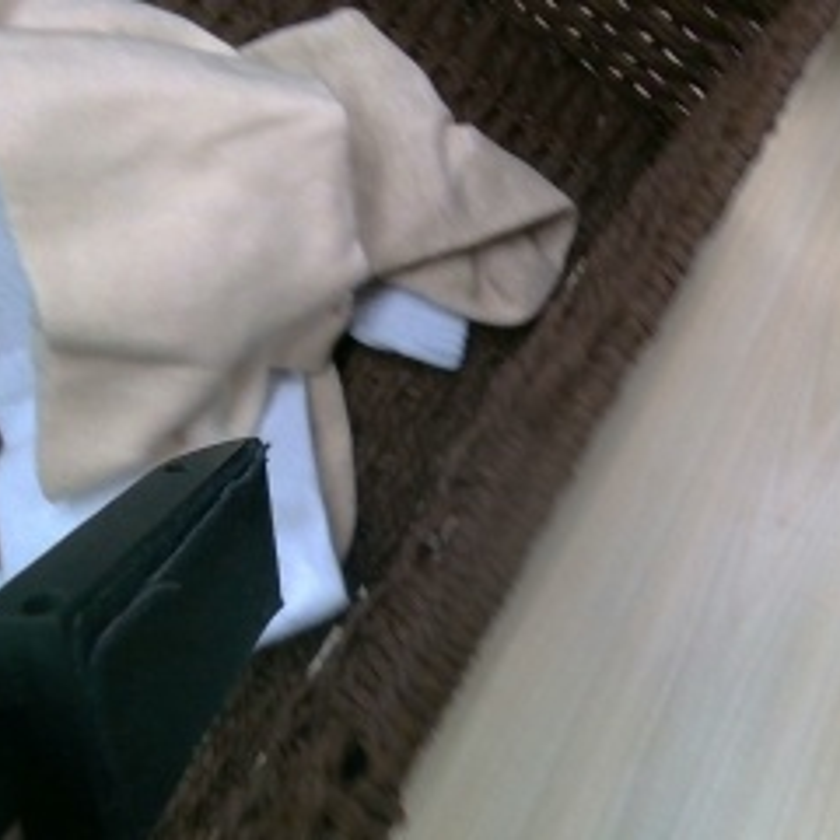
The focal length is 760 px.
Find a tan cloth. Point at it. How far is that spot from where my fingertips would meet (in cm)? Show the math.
Where the fingertips would meet: pixel (600, 470), depth ≈ 11.4 cm
Tan cloth: pixel (229, 180), depth ≈ 18.4 cm
Ahead = object depth - fingertip depth = 18.4 - 11.4 = 7.0 cm
Right of the fingertips ≈ -8.4 cm
Down from the fingertips ≈ -6.6 cm
Total distance = sqrt(ahead^2 + right^2 + down^2) = sqrt(7.0^2 + (-8.4)^2 + (-6.6)^2) = 12.8 cm
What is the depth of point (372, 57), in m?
0.23
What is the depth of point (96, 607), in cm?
6.0
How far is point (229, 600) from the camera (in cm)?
8.2
